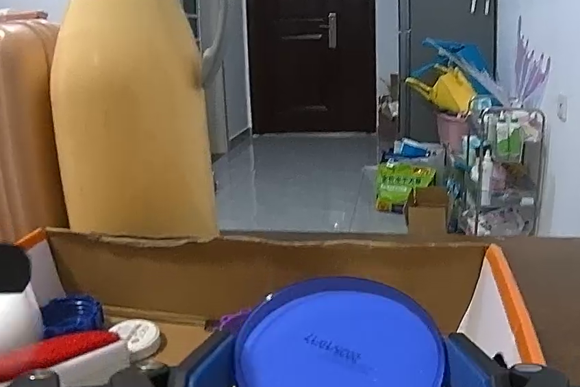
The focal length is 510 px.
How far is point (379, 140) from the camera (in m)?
4.23
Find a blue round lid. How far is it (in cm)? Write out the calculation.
Position in the image: (340, 363)
Opposite edges: (235, 371), (444, 371)
Span in pixels = 444 − 235 = 209 px
True span ≈ 5.6 cm
Depth = focal length × true span ÷ span in pixels = 510 × 5.6 ÷ 209 = 13.7 cm
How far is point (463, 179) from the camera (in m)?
2.25
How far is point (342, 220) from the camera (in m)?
2.73
